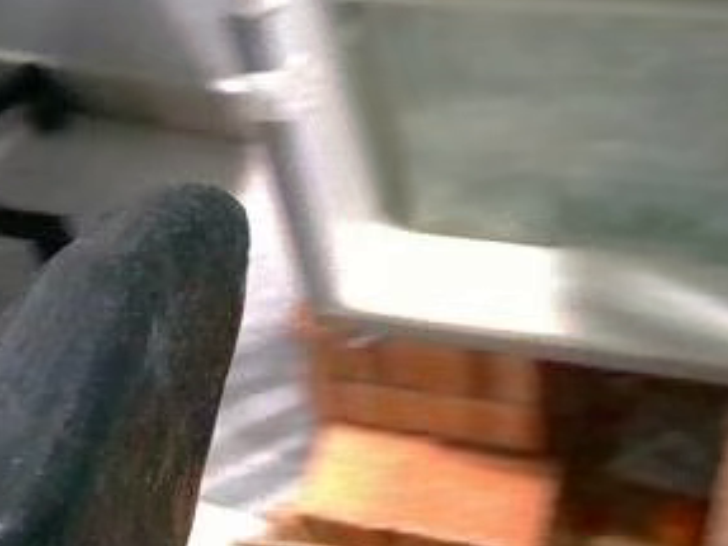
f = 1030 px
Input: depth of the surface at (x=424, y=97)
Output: 717 mm
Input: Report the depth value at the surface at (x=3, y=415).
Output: 65 mm
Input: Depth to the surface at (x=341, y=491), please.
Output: 864 mm
